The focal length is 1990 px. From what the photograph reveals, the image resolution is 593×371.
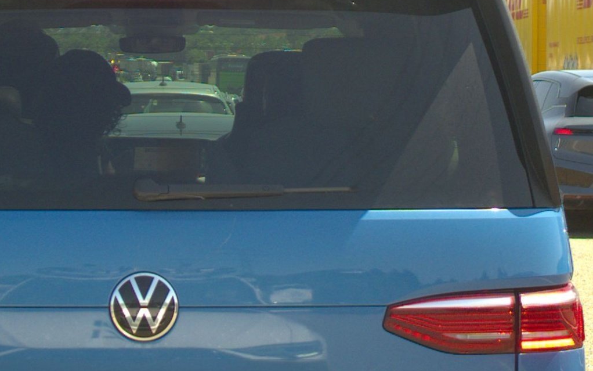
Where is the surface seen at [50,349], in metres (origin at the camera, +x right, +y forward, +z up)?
(-0.47, 3.75, -0.31)

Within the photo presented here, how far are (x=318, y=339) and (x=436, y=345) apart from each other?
231mm

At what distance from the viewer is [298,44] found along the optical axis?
3843mm

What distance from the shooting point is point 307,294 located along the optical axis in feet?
12.4

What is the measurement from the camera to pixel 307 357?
3.77m

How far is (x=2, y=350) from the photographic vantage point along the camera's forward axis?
374 cm

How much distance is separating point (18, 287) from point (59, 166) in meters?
0.37

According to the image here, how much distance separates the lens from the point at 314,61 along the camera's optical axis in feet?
12.7

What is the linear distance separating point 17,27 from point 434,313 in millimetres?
981

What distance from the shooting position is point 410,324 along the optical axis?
3.79 m

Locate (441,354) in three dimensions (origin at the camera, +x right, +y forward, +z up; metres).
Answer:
(0.28, 3.91, -0.33)

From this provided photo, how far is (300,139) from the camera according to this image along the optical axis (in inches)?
154

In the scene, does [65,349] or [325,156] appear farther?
[325,156]

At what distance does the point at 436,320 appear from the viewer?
3788 mm

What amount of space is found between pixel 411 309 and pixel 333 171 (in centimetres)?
34

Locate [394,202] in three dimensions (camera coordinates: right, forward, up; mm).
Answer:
(190, 3884, -32)

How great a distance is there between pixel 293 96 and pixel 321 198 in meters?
0.41

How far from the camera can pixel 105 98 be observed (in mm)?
4168

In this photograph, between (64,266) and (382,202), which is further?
(382,202)

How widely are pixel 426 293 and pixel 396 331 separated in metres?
0.09
